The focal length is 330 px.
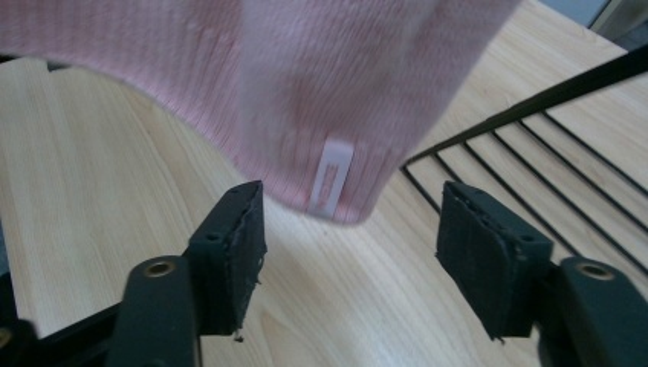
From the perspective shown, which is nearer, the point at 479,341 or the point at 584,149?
the point at 479,341

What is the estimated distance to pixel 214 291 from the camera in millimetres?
70

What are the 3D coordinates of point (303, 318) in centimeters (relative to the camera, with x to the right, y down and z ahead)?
(-1.3, 8.6, 21.0)

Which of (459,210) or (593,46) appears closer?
(459,210)

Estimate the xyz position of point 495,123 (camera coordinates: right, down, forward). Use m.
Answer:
(0.157, -0.055, 0.302)

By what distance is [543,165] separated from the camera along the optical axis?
278 millimetres

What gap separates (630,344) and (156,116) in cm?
32.8

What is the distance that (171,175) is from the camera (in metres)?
0.27

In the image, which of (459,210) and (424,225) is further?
(424,225)

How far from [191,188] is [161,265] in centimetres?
20.5

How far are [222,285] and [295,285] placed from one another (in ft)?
0.52

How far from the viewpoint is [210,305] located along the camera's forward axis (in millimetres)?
71

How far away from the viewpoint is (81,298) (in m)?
0.21

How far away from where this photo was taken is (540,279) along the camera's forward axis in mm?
68

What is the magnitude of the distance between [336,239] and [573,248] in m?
0.17

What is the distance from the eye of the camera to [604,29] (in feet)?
3.83

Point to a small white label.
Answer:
[332,179]

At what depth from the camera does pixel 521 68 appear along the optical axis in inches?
13.67
